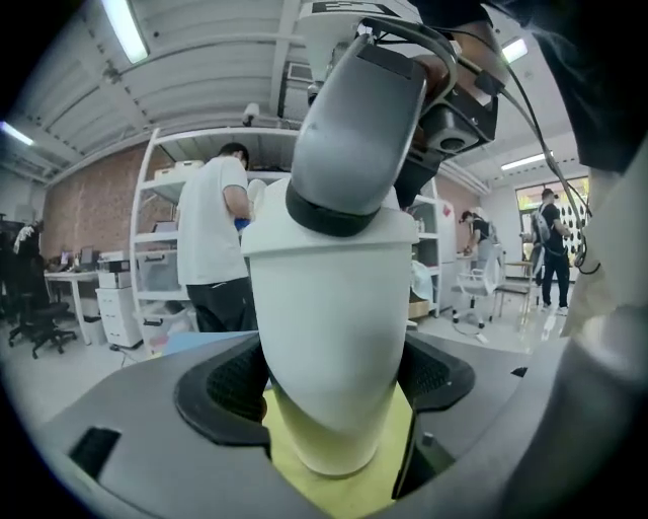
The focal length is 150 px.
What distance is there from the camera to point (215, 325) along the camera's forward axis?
2.079 feet

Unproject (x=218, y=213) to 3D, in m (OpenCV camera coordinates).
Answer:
(-0.514, -0.216, 0.612)

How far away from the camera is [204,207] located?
585 millimetres

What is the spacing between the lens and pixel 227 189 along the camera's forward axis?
0.598 meters

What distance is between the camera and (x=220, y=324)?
638 mm

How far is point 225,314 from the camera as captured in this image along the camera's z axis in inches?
24.58

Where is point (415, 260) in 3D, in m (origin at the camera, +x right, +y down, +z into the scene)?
(1.113, 0.006, 1.792)

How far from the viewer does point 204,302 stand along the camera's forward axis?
602mm

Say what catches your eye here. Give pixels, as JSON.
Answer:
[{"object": "bottle", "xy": [330, 336]}, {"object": "lid", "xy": [393, 229]}]

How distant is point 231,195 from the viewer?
0.604 meters

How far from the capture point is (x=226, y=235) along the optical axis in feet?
2.086
